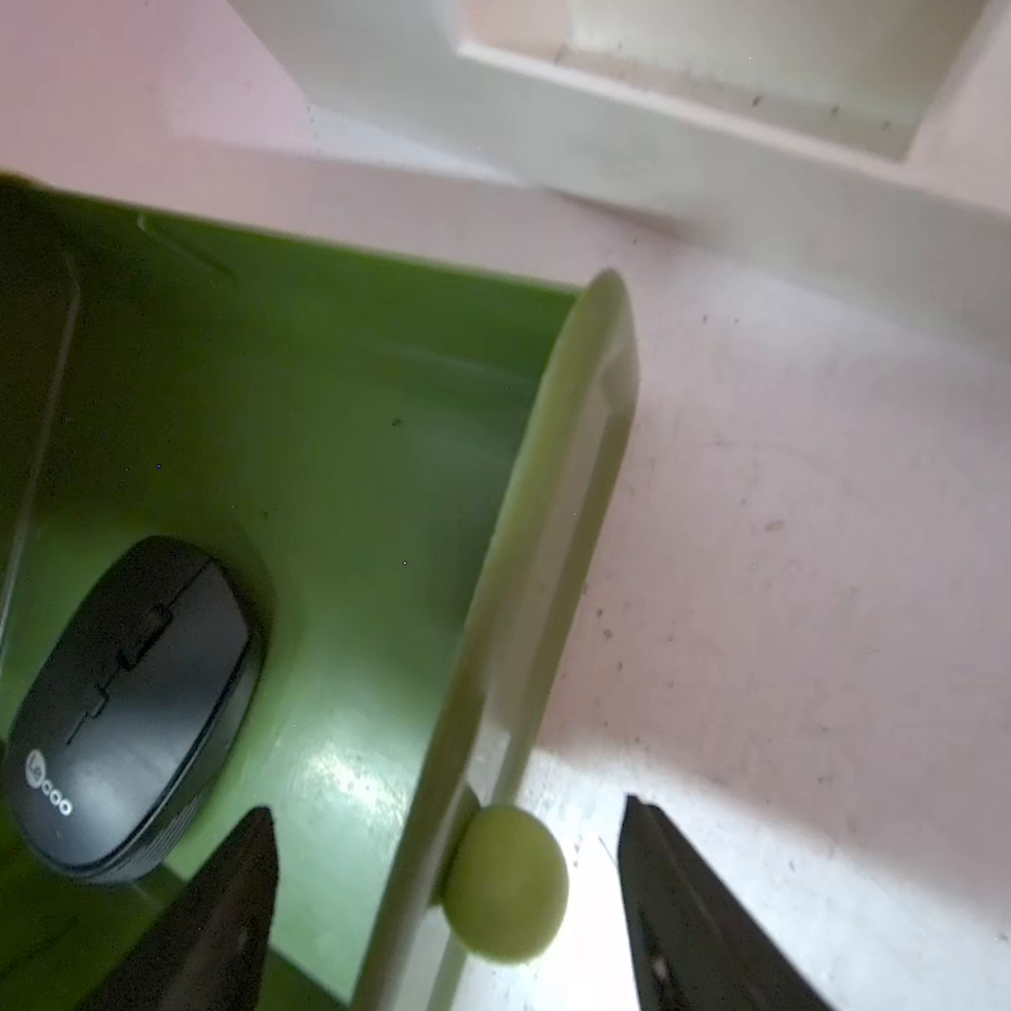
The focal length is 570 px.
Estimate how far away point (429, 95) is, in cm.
13.7
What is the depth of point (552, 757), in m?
0.142
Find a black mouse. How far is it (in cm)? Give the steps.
Pixel: (140, 694)
Endpoints: (44, 662), (223, 763)
Size in the image = sqrt((223 - 44)**2 + (763 - 662)**2) = 206 px
Physical size ~ 6.5 cm
Depth = focal length * physical size / size in the image = 570 * 6.5 / 206 = 18.0 cm
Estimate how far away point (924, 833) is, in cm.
11.4
